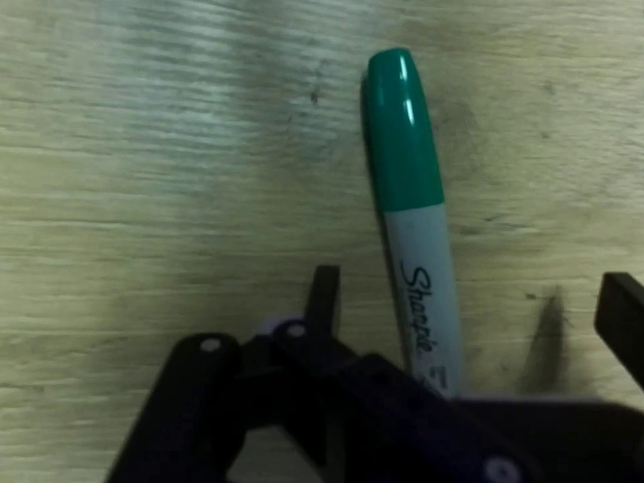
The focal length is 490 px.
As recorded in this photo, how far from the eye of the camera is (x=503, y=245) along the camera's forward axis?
0.592ft

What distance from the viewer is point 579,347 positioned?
0.19 metres

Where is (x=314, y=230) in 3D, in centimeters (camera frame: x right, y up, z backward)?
(-0.2, 0.4, -17.1)

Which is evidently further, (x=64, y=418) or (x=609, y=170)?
(x=609, y=170)

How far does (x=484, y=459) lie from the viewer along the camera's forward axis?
6.9cm

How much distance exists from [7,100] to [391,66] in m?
0.12

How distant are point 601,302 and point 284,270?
106 millimetres

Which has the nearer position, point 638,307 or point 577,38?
point 638,307

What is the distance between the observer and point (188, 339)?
0.367 ft

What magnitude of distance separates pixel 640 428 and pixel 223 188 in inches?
5.21

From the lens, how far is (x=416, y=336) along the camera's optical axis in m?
0.17

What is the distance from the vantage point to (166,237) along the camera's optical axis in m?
0.17

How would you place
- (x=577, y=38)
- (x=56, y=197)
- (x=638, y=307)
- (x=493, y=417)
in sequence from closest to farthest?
(x=493, y=417)
(x=638, y=307)
(x=56, y=197)
(x=577, y=38)

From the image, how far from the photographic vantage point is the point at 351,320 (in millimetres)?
174

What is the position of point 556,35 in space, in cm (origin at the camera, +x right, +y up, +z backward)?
(8.9, 7.8, -18.0)

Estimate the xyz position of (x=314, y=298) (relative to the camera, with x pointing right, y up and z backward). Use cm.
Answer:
(-0.2, -1.5, -13.4)

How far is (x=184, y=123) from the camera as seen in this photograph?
0.17 metres

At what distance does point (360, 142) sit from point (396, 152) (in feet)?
0.05

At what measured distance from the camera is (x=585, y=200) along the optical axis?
0.602 feet

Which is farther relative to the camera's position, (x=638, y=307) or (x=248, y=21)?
(x=248, y=21)

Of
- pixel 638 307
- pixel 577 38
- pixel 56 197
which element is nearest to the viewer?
pixel 638 307

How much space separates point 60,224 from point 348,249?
0.09 meters
